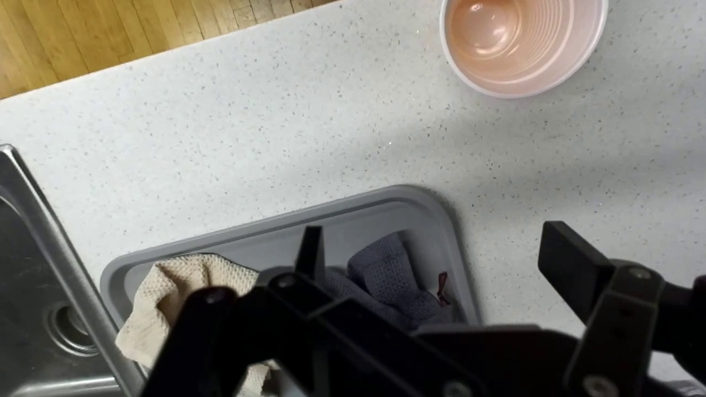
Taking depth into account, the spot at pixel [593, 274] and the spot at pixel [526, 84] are 7.1 inches apart.
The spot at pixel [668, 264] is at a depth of 15.7 inches.
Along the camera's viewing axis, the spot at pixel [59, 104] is 16.1 inches out.
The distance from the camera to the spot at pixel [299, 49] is 14.4 inches.
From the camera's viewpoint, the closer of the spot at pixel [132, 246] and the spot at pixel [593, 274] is the spot at pixel [593, 274].
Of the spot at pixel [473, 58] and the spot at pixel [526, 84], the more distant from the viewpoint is the spot at pixel [473, 58].
